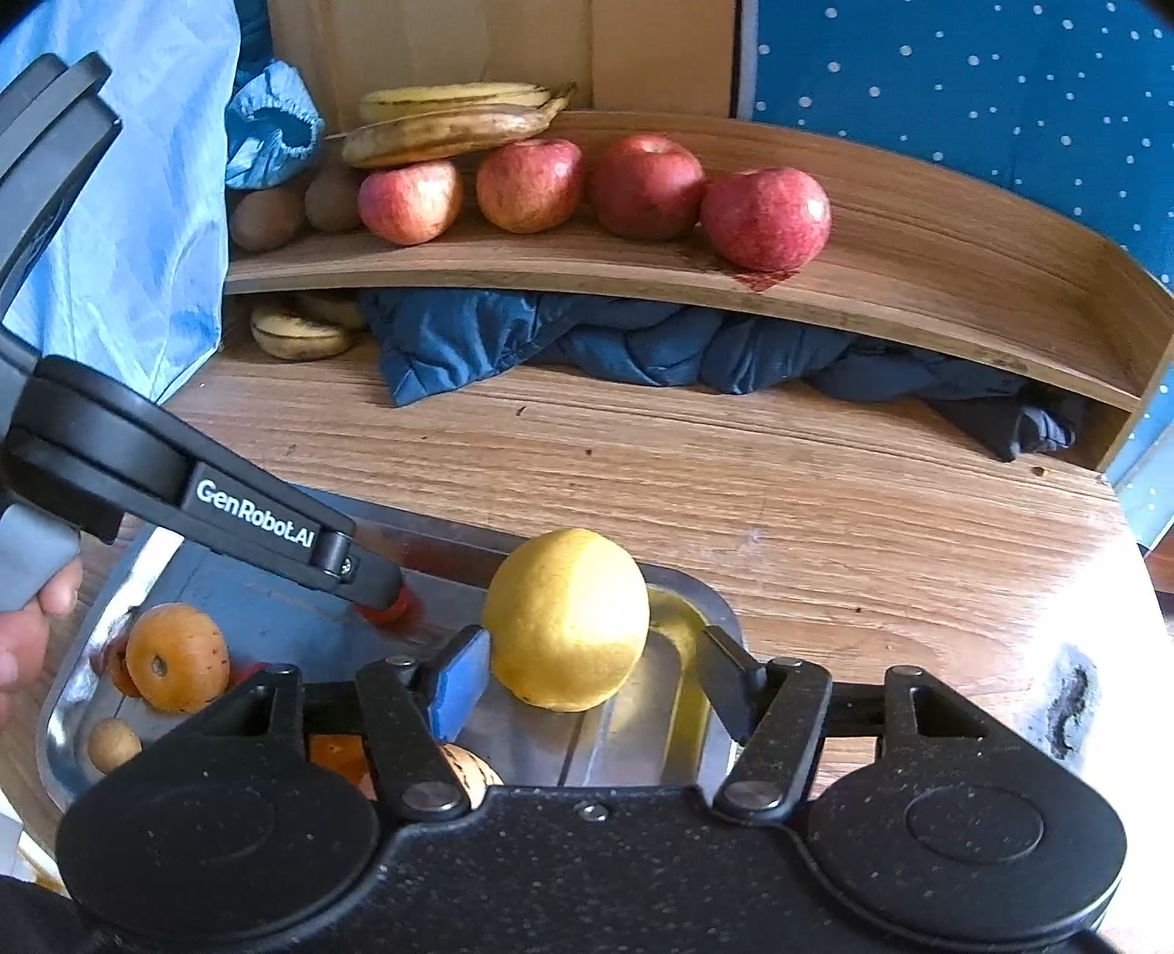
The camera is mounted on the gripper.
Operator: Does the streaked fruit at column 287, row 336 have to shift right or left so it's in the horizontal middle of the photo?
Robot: right
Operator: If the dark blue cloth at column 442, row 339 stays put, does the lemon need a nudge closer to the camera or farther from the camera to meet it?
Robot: farther
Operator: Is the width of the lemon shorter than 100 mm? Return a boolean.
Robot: true
